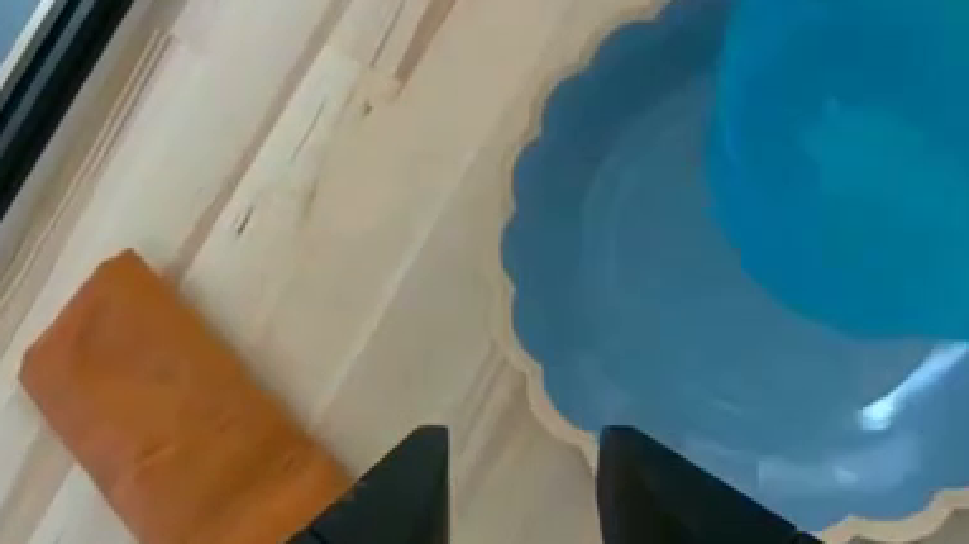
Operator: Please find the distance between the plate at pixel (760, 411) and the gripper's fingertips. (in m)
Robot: 0.229 m
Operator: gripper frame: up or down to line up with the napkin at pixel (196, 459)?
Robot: down
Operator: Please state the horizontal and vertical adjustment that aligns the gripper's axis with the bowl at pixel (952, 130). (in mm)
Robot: 123 mm right / 30 mm up
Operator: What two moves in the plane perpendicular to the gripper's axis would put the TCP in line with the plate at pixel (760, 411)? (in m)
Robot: 0.103 m right / 0.082 m down
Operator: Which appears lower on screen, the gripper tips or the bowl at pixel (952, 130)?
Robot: the gripper tips
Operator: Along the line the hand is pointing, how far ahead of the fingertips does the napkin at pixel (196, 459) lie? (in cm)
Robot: 19.2 cm
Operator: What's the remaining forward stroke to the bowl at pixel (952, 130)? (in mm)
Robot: 132 mm
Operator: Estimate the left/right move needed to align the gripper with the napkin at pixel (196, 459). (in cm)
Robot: 11.8 cm left
